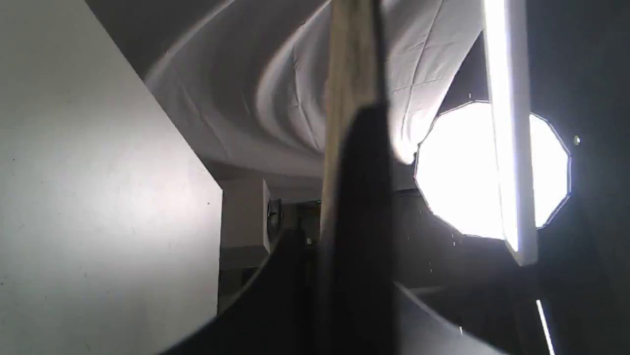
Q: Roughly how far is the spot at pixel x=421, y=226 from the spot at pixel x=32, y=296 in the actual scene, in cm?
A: Approximately 598.7 centimetres.
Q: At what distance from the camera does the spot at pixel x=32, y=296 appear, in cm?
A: Somewhere near 34.4 centimetres.
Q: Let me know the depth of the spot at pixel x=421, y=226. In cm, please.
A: I'd say 600.8 centimetres.
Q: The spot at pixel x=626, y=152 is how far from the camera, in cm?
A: Roughly 340.2 centimetres.
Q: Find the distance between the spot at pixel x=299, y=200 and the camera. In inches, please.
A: Estimated at 128.2 inches.
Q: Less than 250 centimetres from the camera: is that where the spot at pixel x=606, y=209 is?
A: no
